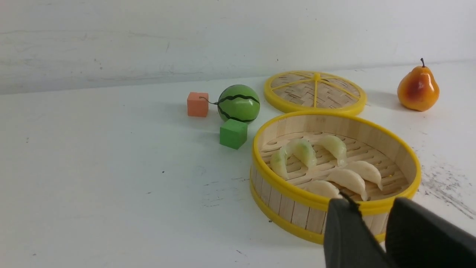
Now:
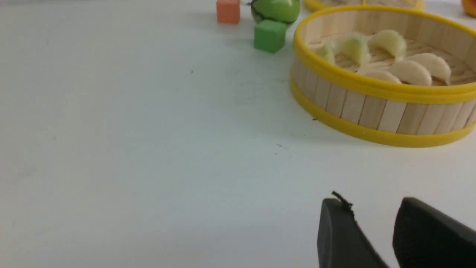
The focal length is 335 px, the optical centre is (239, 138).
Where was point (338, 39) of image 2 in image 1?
[290, 143]
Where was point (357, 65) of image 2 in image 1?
[306, 168]
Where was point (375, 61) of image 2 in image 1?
[321, 163]
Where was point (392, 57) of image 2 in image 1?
[335, 159]
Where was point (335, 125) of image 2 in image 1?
[287, 227]
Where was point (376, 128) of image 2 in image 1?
[320, 233]
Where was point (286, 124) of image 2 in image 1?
[245, 227]
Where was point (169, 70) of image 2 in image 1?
[141, 169]
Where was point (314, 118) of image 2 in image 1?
[269, 220]
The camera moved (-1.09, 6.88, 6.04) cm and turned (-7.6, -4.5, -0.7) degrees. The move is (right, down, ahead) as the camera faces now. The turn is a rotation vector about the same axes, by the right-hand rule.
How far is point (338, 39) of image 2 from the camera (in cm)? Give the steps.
Same point in image 1: (290, 143)
Lens distortion: small
With the camera's turn undone = (290, 143) rotated by (7.6, 4.5, 0.7) degrees = (318, 99)
Shift in y = 99 - 39 = 60 px
Pixels from centre = 99 - 138 = -39 px
Depth = (focal length × move down - pixels from centre × move ahead) / shift = (335 × 6.88 - (-39) × 6.04) / 60 = (2304.8 - (-235.56)) / 60 = 2540.36 / 60 = 42.3 cm
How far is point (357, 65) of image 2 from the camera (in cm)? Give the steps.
Same point in image 1: (306, 168)
Lens distortion: small
With the camera's turn undone = (306, 168) rotated by (7.6, 4.5, 0.7) degrees = (334, 125)
Shift in y = 125 - 65 = 60 px
Pixels from centre = 125 - 138 = -13 px
Depth = (focal length × move down - pixels from centre × move ahead) / shift = (335 × 6.88 - (-13) × 6.04) / 60 = (2304.8 - (-78.52)) / 60 = 2383.32 / 60 = 39.7 cm
